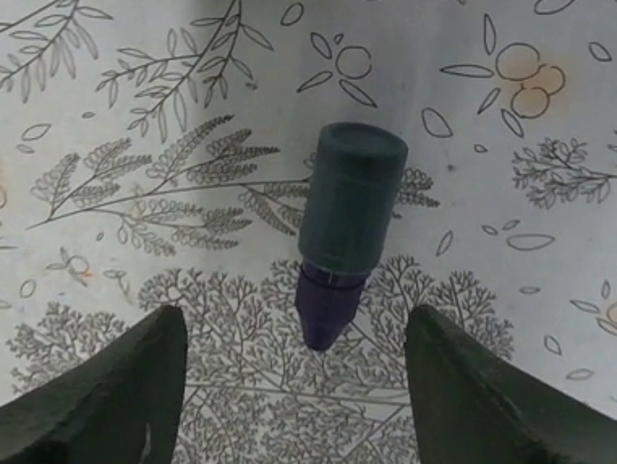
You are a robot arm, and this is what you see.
please estimate depth for the spot at (544, 210)
Use metres.
Answer:
The spot at (544, 210) is at a depth of 0.172m.
Can you tell me whether the spot at (88, 213) or the spot at (480, 62) is closer to the camera?
Answer:
In this photo, of the spot at (88, 213) and the spot at (480, 62), the one closer to the camera is the spot at (480, 62).
What's the straight distance from the spot at (88, 213) over to the spot at (49, 328) (metres)?
Answer:
Straight-line distance, the spot at (88, 213) to the spot at (49, 328): 0.044m.
How far back is the spot at (224, 46) relative to the spot at (165, 414), as seen by the camera (metres)?
Answer:
With the spot at (165, 414) set to zero depth, the spot at (224, 46) sits at 0.035m.
Judging from the image, how far is the spot at (165, 414) from the spot at (224, 46) (metres)?
Answer:
The segment joining the spot at (165, 414) and the spot at (224, 46) has a length of 0.086m.
